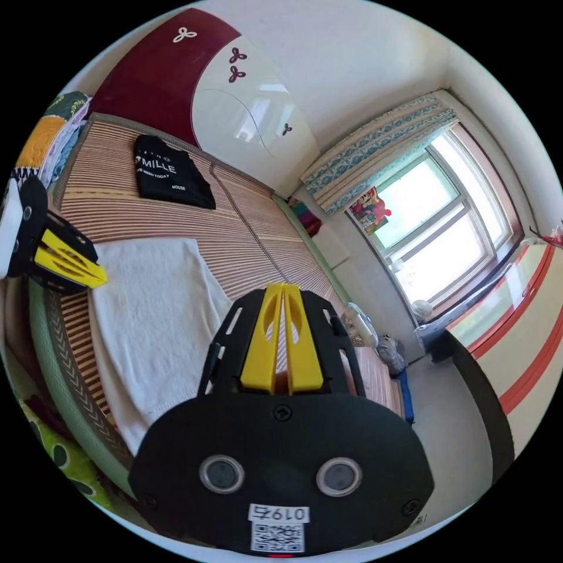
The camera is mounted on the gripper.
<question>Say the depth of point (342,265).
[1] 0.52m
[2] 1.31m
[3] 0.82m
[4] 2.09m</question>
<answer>4</answer>
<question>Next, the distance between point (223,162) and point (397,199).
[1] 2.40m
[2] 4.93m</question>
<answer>1</answer>
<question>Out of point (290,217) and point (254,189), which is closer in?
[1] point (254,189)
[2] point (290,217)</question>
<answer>1</answer>
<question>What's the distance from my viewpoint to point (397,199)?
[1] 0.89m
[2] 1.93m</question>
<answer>2</answer>
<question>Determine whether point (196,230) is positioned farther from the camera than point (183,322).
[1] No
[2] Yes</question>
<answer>2</answer>
